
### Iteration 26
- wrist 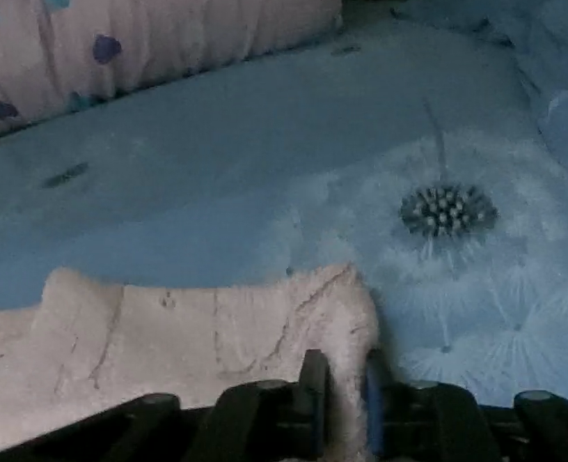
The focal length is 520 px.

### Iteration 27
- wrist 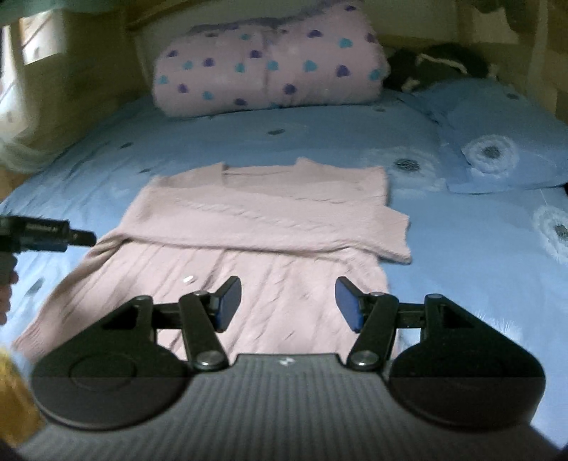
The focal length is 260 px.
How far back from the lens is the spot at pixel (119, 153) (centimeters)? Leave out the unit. 76.5
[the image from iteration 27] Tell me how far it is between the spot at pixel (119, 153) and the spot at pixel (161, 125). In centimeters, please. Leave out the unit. 26.2
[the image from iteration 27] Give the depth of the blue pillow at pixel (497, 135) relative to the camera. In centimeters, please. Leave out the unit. 37.2
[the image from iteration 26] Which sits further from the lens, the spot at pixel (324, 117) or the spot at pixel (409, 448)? spot at pixel (324, 117)
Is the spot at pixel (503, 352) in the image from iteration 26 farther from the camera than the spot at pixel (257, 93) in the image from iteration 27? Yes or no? no
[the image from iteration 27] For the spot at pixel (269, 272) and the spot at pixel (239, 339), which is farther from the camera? spot at pixel (269, 272)
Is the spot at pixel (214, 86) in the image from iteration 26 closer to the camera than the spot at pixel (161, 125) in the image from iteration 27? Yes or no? yes
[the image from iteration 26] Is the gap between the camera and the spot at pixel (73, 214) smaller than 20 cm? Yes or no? no
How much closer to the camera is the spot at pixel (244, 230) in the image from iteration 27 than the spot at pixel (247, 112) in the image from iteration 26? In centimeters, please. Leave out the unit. 13.3
